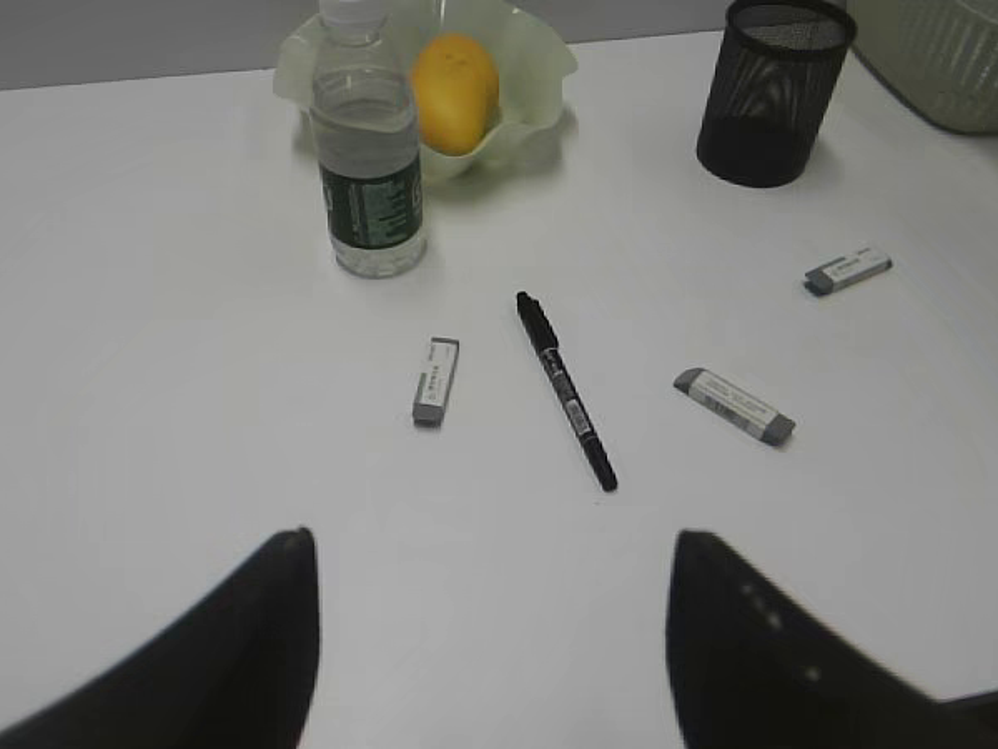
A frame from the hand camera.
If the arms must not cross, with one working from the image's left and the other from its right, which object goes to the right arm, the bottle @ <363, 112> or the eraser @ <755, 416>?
the eraser
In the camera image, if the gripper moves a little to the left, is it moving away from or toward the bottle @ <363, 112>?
toward
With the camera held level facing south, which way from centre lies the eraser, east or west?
west
